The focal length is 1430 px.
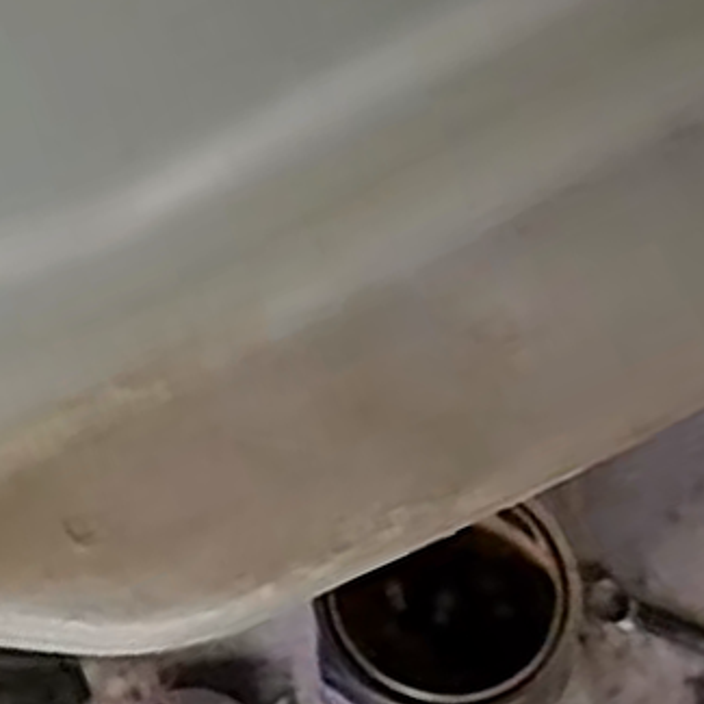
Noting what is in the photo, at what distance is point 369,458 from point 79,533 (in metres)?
0.032

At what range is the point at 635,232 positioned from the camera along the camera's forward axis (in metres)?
0.150

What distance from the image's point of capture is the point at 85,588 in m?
0.148

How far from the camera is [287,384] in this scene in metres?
0.151

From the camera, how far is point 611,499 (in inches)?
40.84

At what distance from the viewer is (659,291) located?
0.147 meters

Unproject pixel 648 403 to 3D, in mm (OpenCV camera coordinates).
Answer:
(30, 5, 145)

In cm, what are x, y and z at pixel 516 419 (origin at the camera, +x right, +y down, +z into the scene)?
(1.6, 0.7, 14.4)

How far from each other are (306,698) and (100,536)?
0.832 m

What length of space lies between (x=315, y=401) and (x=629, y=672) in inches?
33.86

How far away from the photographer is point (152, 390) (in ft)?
0.506

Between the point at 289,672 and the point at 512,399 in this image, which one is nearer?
the point at 512,399

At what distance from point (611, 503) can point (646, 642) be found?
109 mm

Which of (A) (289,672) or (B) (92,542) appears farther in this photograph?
(A) (289,672)

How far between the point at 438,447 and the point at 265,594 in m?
0.023

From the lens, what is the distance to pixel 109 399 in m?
0.155

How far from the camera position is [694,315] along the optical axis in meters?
0.146

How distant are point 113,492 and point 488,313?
0.044 metres

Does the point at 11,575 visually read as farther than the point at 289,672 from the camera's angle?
No

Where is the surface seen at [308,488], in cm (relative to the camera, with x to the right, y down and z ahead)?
(-0.5, 1.4, 14.6)

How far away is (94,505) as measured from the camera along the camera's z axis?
151 millimetres
